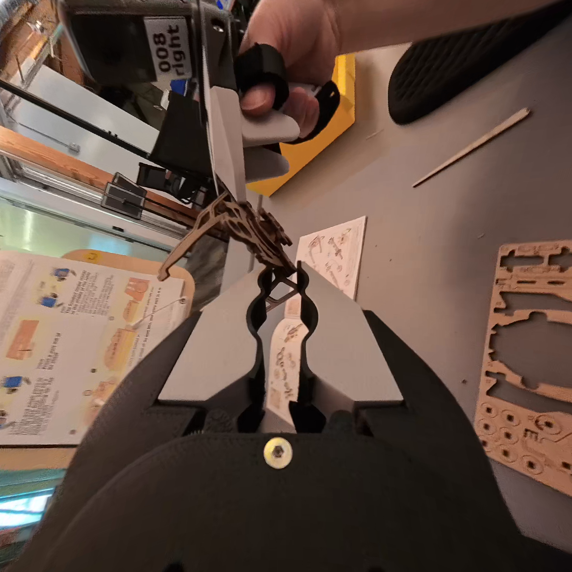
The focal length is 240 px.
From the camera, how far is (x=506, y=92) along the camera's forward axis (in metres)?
0.237

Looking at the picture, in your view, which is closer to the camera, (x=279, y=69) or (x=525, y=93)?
(x=279, y=69)

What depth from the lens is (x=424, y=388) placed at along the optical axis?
0.066m

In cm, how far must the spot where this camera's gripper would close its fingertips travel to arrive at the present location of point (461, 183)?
22.4

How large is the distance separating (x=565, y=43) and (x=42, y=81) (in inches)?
262.44

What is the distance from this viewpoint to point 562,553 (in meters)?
0.141

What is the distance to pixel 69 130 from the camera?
163.52 inches

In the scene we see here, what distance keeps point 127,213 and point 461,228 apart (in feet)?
8.918

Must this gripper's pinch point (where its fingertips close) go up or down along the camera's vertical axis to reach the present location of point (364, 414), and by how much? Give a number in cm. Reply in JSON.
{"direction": "down", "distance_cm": 4.7}

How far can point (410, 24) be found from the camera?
0.196 meters

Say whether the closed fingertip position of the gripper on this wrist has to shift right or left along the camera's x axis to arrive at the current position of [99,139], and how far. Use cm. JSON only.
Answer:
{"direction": "left", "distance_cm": 342.5}

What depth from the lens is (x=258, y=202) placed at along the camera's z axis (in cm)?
66.0

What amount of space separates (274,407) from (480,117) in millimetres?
440

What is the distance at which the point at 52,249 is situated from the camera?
3776 mm

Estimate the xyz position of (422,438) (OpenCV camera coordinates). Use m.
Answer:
(0.032, 0.035, 0.056)

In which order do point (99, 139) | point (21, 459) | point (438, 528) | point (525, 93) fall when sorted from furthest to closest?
point (99, 139)
point (21, 459)
point (525, 93)
point (438, 528)

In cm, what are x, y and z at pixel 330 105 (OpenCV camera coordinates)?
(3.8, -15.3, 20.4)

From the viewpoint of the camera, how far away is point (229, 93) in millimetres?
136

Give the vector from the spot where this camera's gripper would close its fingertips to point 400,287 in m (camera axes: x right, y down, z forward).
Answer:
(0.129, 0.016, 0.115)

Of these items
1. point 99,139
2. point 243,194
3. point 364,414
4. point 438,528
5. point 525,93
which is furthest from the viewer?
point 99,139

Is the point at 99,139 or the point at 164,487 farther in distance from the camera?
the point at 99,139

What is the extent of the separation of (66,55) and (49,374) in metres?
7.807

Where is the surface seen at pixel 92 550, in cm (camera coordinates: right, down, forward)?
(-3.1, 4.3, 3.9)

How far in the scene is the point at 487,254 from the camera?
0.213 meters

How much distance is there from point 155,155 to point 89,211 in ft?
12.034

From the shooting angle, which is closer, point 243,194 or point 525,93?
point 243,194

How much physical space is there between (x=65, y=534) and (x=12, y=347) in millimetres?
500
